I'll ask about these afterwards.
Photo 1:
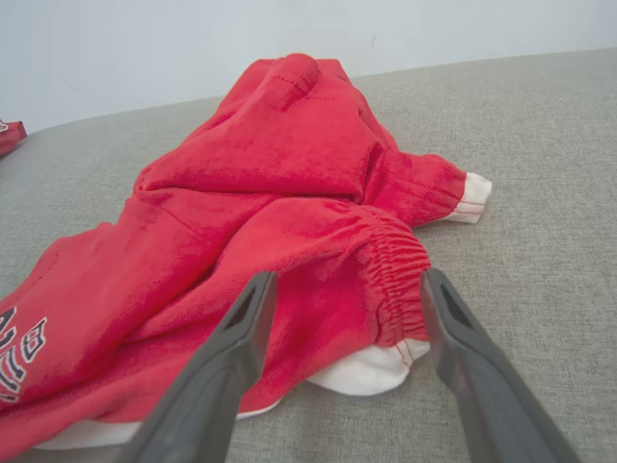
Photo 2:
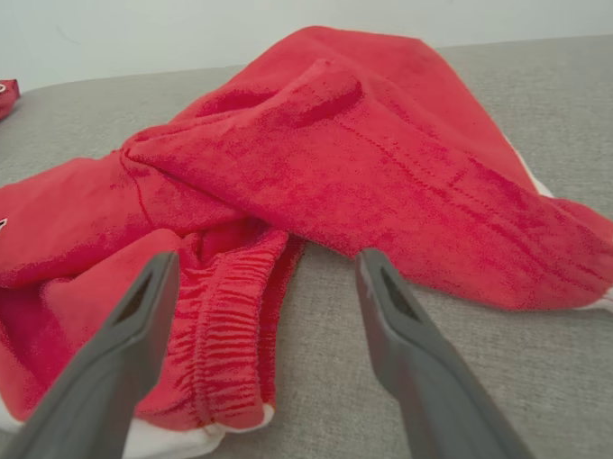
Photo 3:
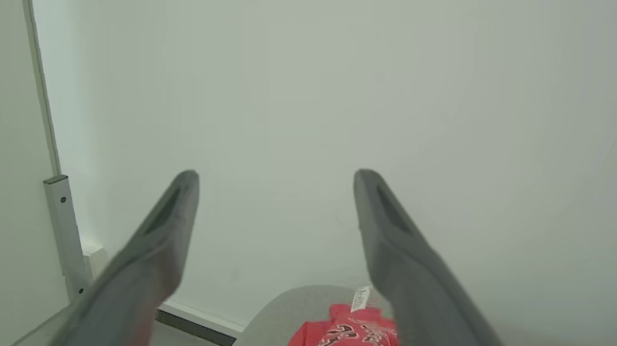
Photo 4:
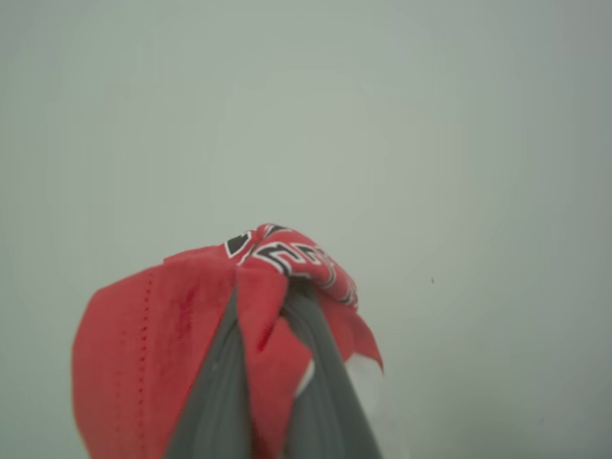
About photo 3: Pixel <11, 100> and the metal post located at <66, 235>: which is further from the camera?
Farther: the metal post located at <66, 235>
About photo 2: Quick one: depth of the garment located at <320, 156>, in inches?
6.9 in, roughly.
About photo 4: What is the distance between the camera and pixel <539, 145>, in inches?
Close to 19.0 in.
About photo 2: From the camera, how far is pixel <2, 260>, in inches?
Somewhere near 7.2 in.
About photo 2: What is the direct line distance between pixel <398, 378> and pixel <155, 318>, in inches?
2.0 in
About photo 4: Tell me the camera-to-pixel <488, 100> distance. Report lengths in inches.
About 18.8 in from the camera.
